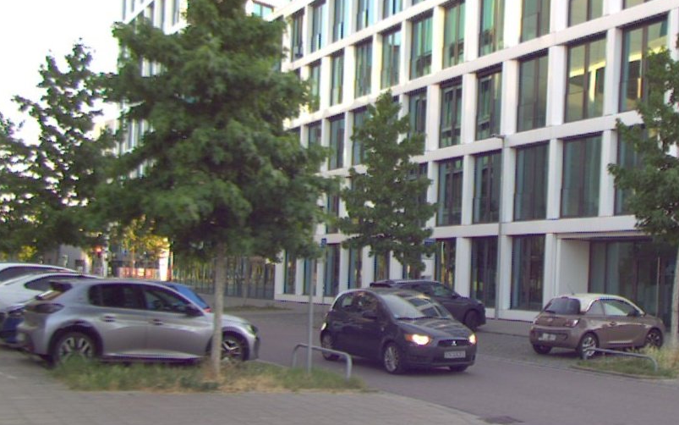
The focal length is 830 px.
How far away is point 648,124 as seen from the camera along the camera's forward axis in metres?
17.6

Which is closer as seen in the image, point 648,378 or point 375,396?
point 375,396

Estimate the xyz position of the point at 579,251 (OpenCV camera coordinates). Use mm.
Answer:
(9336, 1425, 31613)

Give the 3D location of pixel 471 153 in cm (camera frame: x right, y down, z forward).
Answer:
(582, -243, 3629)

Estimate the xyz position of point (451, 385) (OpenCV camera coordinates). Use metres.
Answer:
(1.78, 2.59, 12.71)

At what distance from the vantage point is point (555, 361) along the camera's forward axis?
17.2 m

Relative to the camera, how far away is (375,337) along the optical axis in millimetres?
15521

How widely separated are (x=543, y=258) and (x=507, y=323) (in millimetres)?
5460

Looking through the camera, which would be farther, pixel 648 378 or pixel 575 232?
pixel 575 232

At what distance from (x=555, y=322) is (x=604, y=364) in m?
2.71

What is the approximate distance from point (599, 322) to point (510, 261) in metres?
14.2

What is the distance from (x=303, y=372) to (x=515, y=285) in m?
22.5

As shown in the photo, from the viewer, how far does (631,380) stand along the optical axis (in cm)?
1415

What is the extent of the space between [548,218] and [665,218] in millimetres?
13165

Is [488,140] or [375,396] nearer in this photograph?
[375,396]

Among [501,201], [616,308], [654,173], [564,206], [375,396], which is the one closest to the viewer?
[375,396]

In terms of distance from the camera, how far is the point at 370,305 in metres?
15.9

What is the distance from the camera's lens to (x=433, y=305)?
16.2 meters

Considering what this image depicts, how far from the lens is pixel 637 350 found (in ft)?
57.4

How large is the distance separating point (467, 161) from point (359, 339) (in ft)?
69.3

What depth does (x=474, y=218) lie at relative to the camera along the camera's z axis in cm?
3496

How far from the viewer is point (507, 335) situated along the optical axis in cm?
2277

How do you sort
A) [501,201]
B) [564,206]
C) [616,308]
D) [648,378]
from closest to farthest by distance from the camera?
[648,378]
[616,308]
[564,206]
[501,201]
